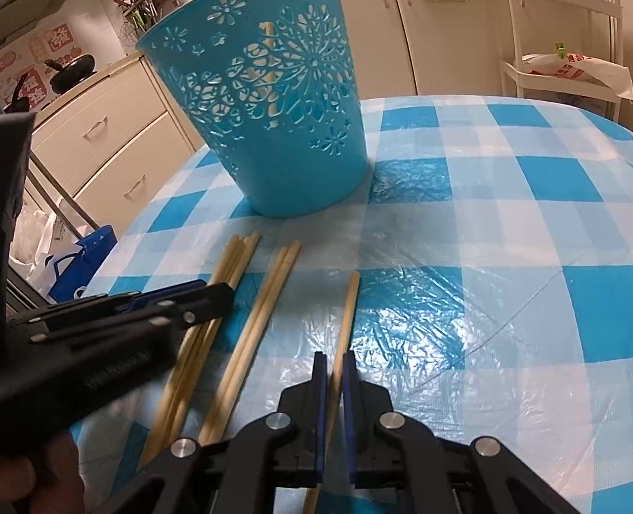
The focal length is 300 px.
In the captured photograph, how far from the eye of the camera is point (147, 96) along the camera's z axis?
3.731ft

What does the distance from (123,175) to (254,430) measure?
1.370 meters

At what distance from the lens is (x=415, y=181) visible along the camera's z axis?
0.203 m

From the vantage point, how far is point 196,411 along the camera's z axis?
133mm

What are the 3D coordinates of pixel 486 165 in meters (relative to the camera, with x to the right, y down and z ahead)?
(0.124, -0.071, 0.193)

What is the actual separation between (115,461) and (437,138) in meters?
0.339

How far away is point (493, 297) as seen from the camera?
0.126 meters

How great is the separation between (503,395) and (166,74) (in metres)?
0.237

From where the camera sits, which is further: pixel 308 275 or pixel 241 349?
pixel 308 275

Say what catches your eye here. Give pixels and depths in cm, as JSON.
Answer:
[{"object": "bin", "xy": [274, 121], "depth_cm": 16.2}, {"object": "single stick", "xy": [347, 313], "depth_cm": 14.6}]

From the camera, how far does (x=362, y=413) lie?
7.7 cm

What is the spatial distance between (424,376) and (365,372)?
26 millimetres

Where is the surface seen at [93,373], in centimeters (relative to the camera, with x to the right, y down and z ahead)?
(-6.3, 3.0, 6.3)

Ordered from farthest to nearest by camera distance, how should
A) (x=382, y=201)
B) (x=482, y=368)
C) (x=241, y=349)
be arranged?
(x=382, y=201) → (x=241, y=349) → (x=482, y=368)

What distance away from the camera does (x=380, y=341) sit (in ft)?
0.431

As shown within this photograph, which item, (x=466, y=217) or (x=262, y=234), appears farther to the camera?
(x=262, y=234)

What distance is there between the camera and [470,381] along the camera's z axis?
10.4 cm

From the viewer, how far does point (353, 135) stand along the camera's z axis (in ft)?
0.640
